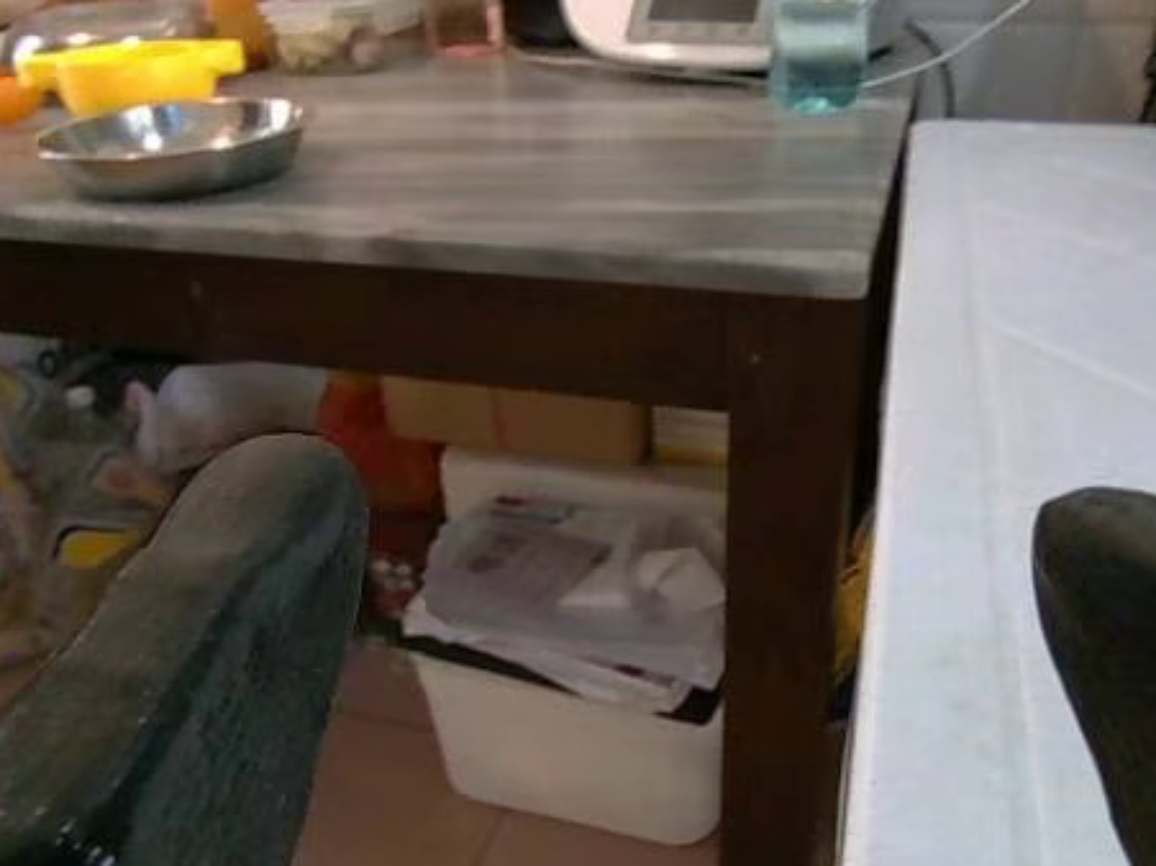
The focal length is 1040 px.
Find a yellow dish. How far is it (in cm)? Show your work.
Pixel: (132, 70)
Edges: (32, 88), (245, 58)
Size in the image = √((245 - 32)² + (88 - 58)²) = 215 px
Actual size ≈ 14.1 cm
Depth = focal length · actual size / size in the image = 1040 · 14.1 / 215 = 68.2 cm
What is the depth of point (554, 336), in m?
0.520
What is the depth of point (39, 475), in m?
1.189
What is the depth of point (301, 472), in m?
0.090
